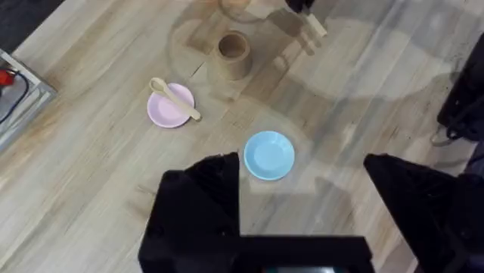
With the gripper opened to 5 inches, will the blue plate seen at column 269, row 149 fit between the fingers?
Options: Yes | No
Yes
